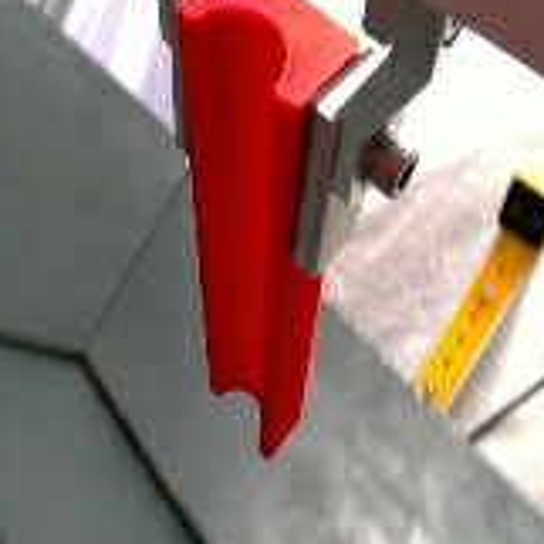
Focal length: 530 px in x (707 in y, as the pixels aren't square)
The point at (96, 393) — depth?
41.1 centimetres
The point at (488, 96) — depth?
54.8 centimetres
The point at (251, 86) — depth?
13.4 centimetres
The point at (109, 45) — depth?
81.1 centimetres
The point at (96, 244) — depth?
45.0 centimetres
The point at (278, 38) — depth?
12.1 centimetres
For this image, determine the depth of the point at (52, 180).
41.1 centimetres
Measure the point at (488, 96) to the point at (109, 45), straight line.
55.3 centimetres
